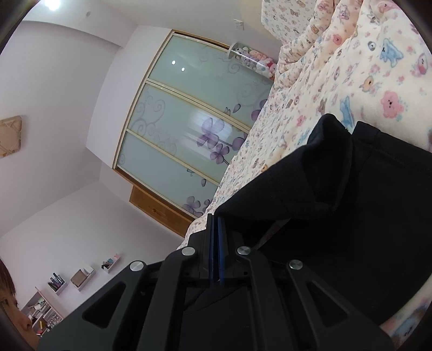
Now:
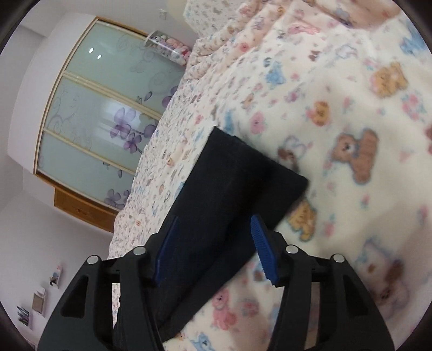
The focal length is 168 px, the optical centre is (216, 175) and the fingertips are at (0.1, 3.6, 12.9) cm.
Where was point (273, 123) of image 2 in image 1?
[412, 100]
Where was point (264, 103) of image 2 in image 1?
[391, 81]
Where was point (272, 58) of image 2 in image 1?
[375, 40]
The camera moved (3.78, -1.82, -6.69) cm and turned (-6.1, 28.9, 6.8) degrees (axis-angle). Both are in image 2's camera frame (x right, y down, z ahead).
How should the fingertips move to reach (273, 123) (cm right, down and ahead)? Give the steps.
In image 1: (412, 100)
Lens distortion: too large to triangulate
Depth by eye ≈ 16.0 cm
Right of the camera ≈ 5.8 cm
Down from the camera ≈ -5.4 cm
Offset = (right, down, depth) - fingertips = (5.8, -5.4, 16.0) - (0.1, 3.6, 12.9) = (5.7, -9.0, 3.1) cm
Between the fingers? no
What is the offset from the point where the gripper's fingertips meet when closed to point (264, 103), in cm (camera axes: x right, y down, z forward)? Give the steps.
In image 1: (391, 81)
Lens distortion: too large to triangulate
Depth by eye ≈ 18.1 cm
Right of the camera ≈ 5.7 cm
Down from the camera ≈ -8.6 cm
Offset = (right, down, depth) - fingertips = (5.7, -8.6, 18.1) - (0.1, 3.6, 12.9) = (5.6, -12.2, 5.2) cm
Between the fingers? no
